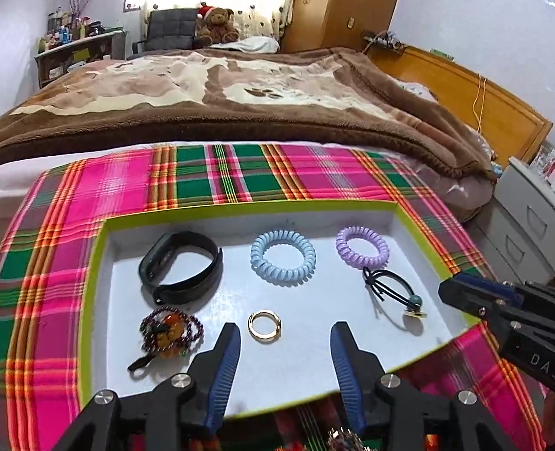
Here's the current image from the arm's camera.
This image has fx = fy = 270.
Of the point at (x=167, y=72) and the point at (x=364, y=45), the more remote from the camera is the point at (x=364, y=45).
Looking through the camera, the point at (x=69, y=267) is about 0.176 m away.
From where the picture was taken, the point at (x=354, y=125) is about 0.534 m away.
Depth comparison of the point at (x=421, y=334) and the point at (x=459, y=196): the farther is the point at (x=459, y=196).
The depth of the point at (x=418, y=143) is 0.584 m.
